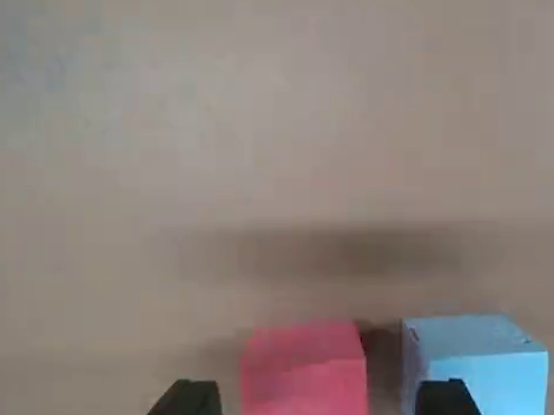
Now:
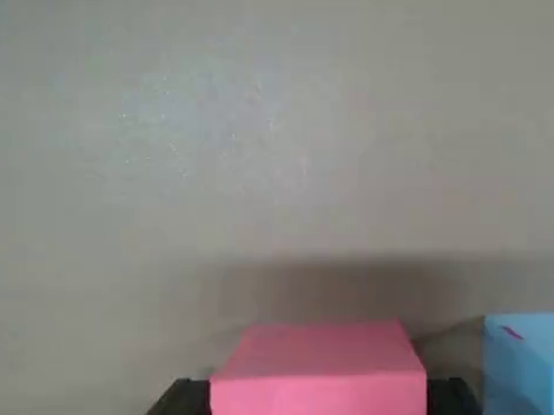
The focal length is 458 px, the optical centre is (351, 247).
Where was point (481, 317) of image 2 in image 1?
[400, 319]
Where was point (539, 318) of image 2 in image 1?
[439, 322]
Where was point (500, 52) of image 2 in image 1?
[415, 141]
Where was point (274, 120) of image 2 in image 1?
[258, 190]
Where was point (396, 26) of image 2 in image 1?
[343, 124]
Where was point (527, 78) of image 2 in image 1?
[434, 159]
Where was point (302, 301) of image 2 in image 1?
[279, 312]
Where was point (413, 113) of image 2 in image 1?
[355, 184]
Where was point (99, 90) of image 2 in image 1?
[134, 169]
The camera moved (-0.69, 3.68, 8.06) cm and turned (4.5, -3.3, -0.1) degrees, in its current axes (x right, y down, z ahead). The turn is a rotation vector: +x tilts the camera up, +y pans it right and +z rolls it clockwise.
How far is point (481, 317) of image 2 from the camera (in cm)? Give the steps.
In image 1: (400, 319)
Lens distortion: small
Without the rotation = (400, 319) rotated by (-4.5, 3.3, 0.1) degrees = (428, 357)
Parallax in x = 428 - 481 = -53 px
Pixels from centre = 428 - 351 = 77 px
Depth = (focal length * move right - pixels from centre * move ahead) / parallax = (458 * (-0.69) - 77 * 8.06) / (-53) = (-316.02 - 620.62) / (-53) = -936.64 / (-53) = 17.7 cm
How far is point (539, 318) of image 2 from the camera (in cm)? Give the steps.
In image 1: (439, 322)
Lens distortion: small
Without the rotation = (439, 322) rotated by (-4.5, 3.3, 0.1) degrees = (468, 361)
Parallax in x = 468 - 539 = -71 px
Pixels from centre = 468 - 351 = 117 px
Depth = (focal length * move right - pixels from centre * move ahead) / parallax = (458 * (-0.69) - 117 * 8.06) / (-71) = (-316.02 - 943.02) / (-71) = -1259.04 / (-71) = 17.7 cm
